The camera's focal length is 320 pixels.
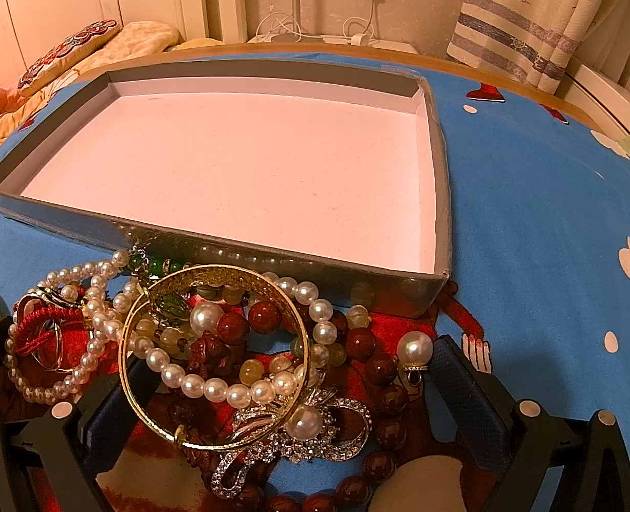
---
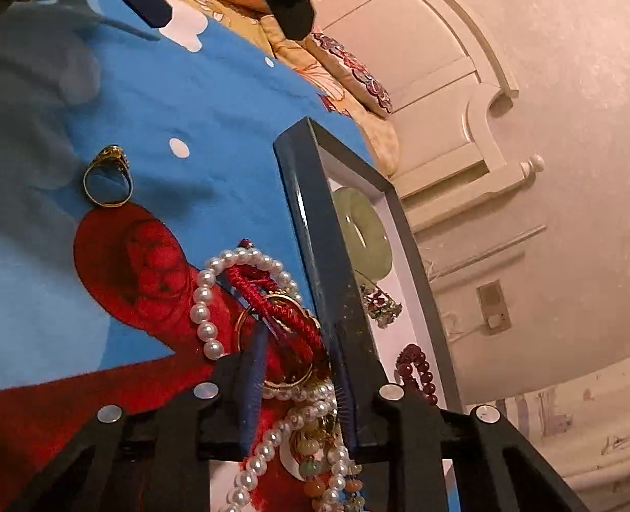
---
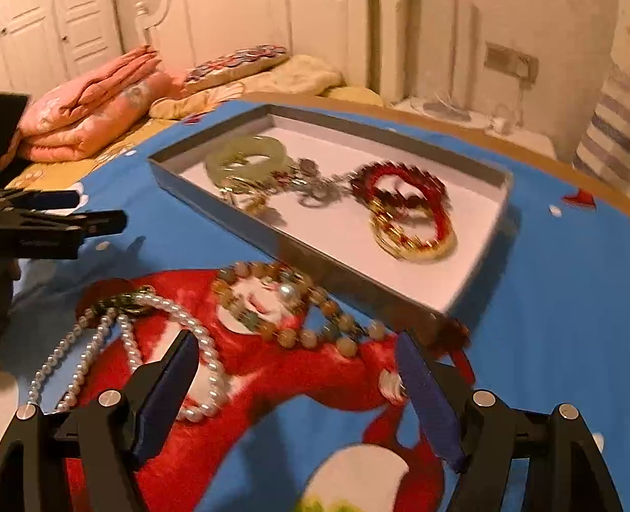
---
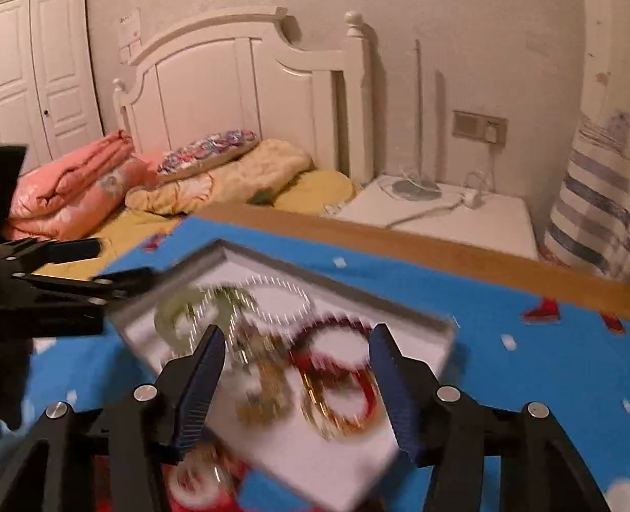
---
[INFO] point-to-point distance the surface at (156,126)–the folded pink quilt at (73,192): 77 cm
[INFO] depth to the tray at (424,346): 25 cm
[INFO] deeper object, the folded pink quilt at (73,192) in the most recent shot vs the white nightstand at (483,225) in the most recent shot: the folded pink quilt
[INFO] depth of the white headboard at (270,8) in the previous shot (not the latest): 94 cm
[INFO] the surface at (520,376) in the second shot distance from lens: 87 cm
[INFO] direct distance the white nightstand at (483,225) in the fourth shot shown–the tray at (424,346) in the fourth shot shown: 59 cm
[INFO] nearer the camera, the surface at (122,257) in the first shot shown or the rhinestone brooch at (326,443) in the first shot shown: the rhinestone brooch at (326,443) in the first shot shown
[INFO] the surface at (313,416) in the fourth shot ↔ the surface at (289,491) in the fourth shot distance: 6 cm
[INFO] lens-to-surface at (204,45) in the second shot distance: 19 cm
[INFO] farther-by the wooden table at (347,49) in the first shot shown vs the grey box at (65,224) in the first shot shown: 18 cm
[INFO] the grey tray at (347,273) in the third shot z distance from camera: 16 cm
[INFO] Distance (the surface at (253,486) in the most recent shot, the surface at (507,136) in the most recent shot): 101 cm
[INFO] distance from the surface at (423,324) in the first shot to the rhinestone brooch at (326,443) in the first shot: 6 cm
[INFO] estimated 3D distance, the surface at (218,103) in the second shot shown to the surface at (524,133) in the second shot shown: 111 cm
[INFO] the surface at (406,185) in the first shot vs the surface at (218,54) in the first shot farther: the surface at (218,54) in the first shot
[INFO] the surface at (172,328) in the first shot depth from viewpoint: 10 cm
